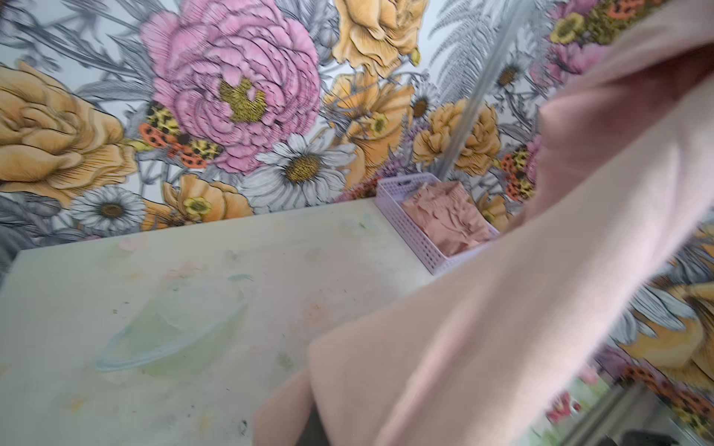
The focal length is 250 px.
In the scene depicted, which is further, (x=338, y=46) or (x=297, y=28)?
(x=338, y=46)

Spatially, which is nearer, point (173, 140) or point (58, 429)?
point (58, 429)

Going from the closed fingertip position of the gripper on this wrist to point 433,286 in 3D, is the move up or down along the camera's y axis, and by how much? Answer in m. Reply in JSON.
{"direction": "up", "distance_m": 0.026}

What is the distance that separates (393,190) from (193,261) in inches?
24.68

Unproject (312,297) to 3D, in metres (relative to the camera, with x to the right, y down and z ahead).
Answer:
(-0.082, 0.177, 0.574)

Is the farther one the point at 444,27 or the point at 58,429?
the point at 444,27

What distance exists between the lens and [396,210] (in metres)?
0.771

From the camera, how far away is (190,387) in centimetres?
41.5

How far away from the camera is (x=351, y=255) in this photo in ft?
2.252

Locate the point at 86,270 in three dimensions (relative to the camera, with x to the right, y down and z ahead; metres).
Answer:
(-0.540, 0.108, 0.518)

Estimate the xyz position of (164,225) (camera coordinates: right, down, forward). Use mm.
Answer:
(-470, 26, 644)

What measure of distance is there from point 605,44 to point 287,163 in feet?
2.579

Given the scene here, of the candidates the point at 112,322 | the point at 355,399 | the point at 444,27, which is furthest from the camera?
the point at 444,27

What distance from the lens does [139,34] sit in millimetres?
419

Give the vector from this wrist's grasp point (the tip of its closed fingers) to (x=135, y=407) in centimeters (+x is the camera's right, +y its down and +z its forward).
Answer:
(-32.4, 22.5, 29.0)

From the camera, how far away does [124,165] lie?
20.69 inches

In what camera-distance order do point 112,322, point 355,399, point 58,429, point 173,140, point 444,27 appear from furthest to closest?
point 444,27, point 173,140, point 112,322, point 58,429, point 355,399

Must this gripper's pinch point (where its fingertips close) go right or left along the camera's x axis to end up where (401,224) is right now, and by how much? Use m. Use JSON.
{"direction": "right", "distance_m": 0.163}

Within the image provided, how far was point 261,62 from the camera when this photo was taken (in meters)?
0.520

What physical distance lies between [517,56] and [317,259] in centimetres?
77.8

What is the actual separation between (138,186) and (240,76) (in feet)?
1.074

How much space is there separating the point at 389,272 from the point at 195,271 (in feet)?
1.527

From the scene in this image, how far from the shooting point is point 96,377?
0.400 metres

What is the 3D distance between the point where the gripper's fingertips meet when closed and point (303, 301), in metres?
0.497

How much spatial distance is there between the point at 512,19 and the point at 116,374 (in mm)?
1169

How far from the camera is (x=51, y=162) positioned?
47.0cm

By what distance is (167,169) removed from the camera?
56.5cm
